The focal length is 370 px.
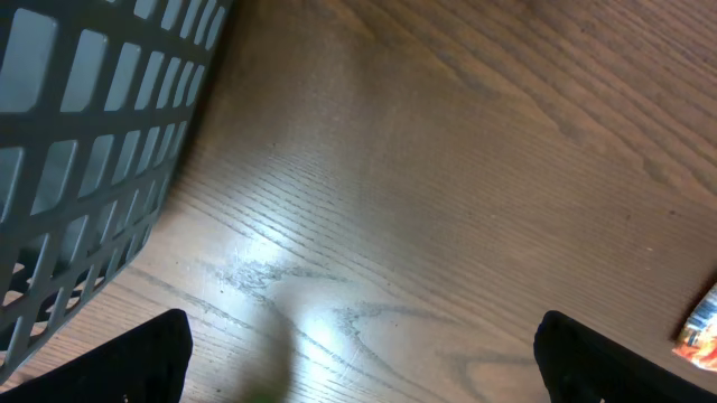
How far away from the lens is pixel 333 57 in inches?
10.66

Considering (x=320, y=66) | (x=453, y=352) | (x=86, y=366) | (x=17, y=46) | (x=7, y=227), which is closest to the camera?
(x=86, y=366)

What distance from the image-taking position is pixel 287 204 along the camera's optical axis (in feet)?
0.968

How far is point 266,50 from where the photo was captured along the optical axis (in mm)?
268

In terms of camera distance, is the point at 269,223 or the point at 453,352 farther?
the point at 453,352

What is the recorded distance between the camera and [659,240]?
1.031 ft

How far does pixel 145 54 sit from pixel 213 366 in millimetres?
281

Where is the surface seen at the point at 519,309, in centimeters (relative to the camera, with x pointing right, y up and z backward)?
(14.2, -9.6, -32.5)

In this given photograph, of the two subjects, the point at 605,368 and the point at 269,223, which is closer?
the point at 605,368

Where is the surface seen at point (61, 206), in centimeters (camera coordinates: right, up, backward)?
(-11.0, -0.2, -13.2)

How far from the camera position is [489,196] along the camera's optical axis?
0.982 ft

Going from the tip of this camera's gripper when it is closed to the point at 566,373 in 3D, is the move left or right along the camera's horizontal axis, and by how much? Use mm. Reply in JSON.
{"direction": "right", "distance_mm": 48}

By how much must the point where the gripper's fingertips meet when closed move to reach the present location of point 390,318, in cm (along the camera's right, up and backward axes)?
(2.7, -6.9, -22.7)

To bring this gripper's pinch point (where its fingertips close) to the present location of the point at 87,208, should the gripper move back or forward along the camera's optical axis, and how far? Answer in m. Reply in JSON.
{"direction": "forward", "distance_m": 0.056}

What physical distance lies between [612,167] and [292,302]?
0.291 m

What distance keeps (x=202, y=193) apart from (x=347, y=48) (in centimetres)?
16.0

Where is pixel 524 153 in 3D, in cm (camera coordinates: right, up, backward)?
(13.2, 3.9, -29.2)

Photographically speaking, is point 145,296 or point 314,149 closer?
point 314,149

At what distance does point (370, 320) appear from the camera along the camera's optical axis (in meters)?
0.322

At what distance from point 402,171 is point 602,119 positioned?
165 millimetres

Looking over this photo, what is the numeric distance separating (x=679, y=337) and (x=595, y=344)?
377 mm

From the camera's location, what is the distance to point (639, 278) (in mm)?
322

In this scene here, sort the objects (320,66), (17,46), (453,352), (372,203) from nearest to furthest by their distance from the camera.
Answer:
(17,46), (320,66), (372,203), (453,352)

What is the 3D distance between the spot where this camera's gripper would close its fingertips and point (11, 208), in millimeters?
109

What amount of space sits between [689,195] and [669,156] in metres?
0.041

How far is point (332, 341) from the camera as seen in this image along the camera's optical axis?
1.067 feet

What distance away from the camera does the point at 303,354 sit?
327 millimetres
